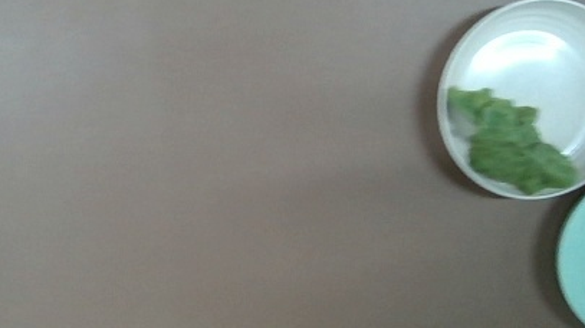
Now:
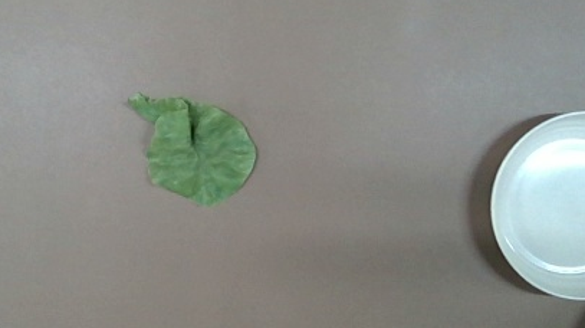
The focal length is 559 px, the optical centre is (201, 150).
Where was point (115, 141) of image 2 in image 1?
[38, 101]
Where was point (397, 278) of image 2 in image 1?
[354, 202]
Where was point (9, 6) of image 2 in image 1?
out of view
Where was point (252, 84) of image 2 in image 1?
[174, 18]
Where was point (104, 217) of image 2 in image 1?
[39, 183]
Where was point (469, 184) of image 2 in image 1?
[417, 95]
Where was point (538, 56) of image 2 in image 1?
out of view
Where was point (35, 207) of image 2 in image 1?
out of view
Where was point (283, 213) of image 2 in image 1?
[227, 152]
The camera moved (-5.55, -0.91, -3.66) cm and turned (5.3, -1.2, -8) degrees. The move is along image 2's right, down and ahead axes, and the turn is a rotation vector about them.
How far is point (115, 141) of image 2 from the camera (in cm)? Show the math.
In image 1: (38, 101)
Lens distortion: small
Corrected for the turn = (38, 101) rotated by (-5.3, 1.2, 8) degrees = (56, 132)
Disparity in x = 56 − 115 = -59 px
Pixels from centre = 56 − 201 = -145 px
Depth = (focal length × move right − pixels from centre × move ahead) / disparity = (559 × (-5.55) − (-145) × (-3.66)) / (-59) = (-3102.45 − 530.7) / (-59) = -3633.15 / (-59) = 61.6 cm
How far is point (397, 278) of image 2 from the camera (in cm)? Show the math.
In image 1: (354, 202)
Lens distortion: small
Corrected for the turn = (354, 202) rotated by (-5.3, 1.2, 8) degrees = (356, 277)
Disparity in x = 356 − 397 = -41 px
Pixels from centre = 356 − 201 = 155 px
Depth = (focal length × move right − pixels from centre × move ahead) / disparity = (559 × (-5.55) − 155 × (-3.66)) / (-41) = (-3102.45 − (-567.3)) / (-41) = -2535.15 / (-41) = 61.8 cm
